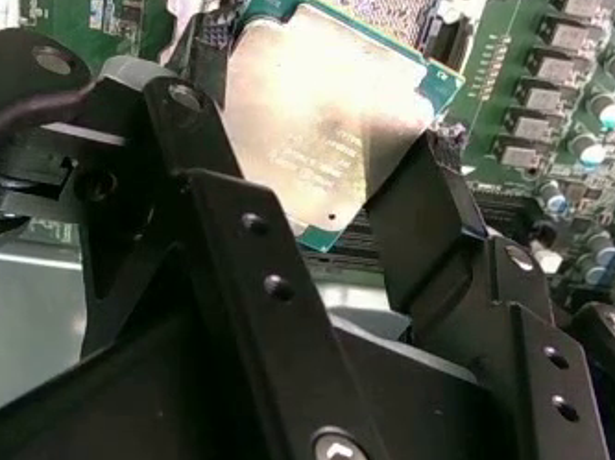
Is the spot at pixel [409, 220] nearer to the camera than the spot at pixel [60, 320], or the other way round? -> The spot at pixel [409, 220].
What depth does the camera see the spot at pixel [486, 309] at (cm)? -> Approximately 11.4 cm.
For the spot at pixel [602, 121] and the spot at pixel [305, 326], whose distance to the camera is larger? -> The spot at pixel [602, 121].
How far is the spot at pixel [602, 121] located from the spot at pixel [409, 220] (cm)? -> Approximately 11.2 cm.
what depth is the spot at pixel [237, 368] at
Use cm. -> Approximately 7.4 cm.
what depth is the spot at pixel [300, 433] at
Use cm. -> Approximately 6.8 cm.
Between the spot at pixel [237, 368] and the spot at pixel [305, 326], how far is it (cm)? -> Approximately 1.0 cm.
